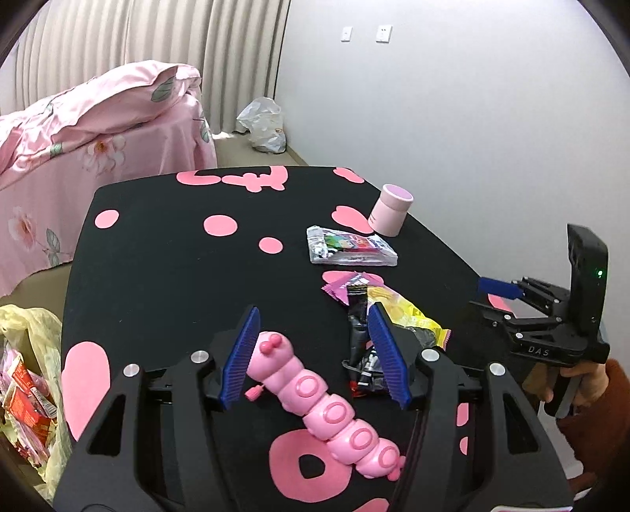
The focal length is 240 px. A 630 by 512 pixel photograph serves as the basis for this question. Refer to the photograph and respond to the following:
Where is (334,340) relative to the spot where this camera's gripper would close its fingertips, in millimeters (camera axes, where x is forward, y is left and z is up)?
(69, -19, -42)

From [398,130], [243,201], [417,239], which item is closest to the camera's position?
[243,201]

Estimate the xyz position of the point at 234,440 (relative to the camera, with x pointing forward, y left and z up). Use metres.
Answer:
(0.116, 0.051, -0.123)

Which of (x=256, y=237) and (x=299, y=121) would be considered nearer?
(x=256, y=237)

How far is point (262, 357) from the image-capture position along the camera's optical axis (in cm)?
13.8

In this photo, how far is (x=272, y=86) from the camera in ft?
5.977

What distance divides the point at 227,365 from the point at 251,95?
233.2cm

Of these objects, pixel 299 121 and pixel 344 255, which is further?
pixel 299 121

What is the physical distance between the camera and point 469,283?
0.315 meters

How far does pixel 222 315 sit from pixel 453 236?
750mm

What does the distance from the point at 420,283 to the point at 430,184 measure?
0.601 meters

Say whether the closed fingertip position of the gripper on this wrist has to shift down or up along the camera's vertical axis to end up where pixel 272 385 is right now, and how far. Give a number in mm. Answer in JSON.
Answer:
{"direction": "down", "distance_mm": 52}

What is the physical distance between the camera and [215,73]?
4.989 ft

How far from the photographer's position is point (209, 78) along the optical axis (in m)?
1.534

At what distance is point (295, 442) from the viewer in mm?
124

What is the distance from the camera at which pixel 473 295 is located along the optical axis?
0.293 m

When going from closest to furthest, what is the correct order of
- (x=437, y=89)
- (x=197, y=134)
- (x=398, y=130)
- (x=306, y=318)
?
1. (x=306, y=318)
2. (x=197, y=134)
3. (x=437, y=89)
4. (x=398, y=130)

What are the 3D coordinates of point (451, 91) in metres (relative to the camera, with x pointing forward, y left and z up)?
(0.546, -0.441, 0.504)

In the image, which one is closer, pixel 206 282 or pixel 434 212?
pixel 206 282

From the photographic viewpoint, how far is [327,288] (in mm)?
244

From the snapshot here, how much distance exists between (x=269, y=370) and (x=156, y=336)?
99 millimetres

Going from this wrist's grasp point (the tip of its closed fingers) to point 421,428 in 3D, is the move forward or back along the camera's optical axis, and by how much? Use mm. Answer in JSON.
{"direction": "back", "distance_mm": 86}

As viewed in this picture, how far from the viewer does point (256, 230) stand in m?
0.288

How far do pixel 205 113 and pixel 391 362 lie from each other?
2.304m

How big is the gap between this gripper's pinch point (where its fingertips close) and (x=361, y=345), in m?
0.074

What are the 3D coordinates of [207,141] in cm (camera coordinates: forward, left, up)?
(49.1, 24.8, 25.8)

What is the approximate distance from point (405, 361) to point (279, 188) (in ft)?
1.172
